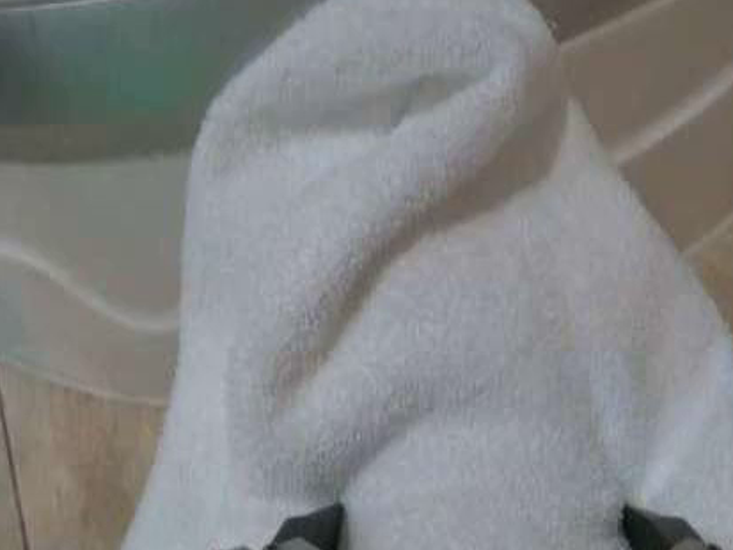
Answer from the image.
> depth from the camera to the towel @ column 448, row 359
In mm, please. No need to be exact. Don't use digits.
One hundred eighty-four millimetres
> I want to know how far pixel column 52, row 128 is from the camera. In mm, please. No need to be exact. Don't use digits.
Two hundred ninety-seven millimetres
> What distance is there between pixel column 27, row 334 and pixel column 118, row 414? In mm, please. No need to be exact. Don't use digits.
Sixty-seven millimetres
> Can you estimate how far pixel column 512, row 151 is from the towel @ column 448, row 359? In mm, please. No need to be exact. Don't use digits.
Sixty millimetres
